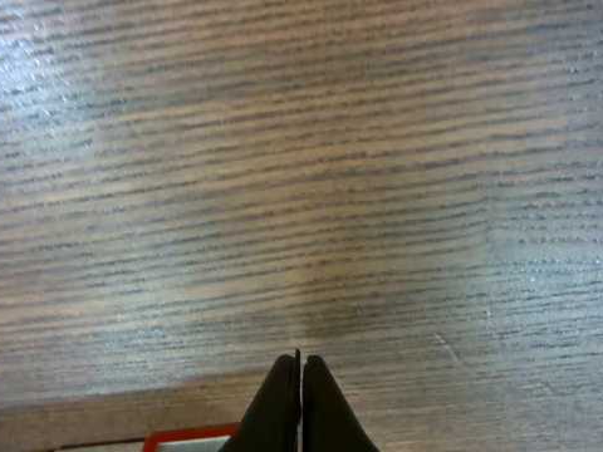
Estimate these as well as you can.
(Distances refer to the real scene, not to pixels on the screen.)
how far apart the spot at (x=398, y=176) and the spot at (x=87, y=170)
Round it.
Looks like 7 cm.
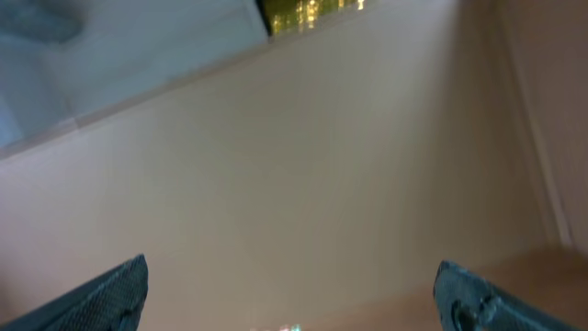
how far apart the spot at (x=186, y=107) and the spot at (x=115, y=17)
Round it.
Looks like 117 cm.
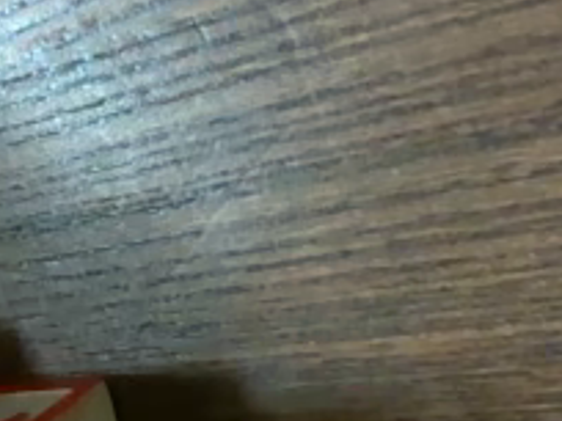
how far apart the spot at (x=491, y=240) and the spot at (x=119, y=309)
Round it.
Looks like 4 cm.
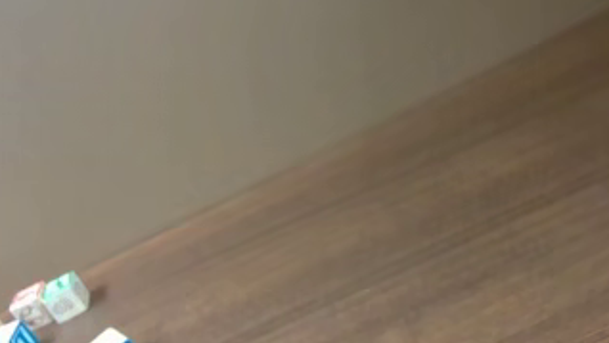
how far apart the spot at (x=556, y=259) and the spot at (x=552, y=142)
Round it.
Looks like 14 cm.
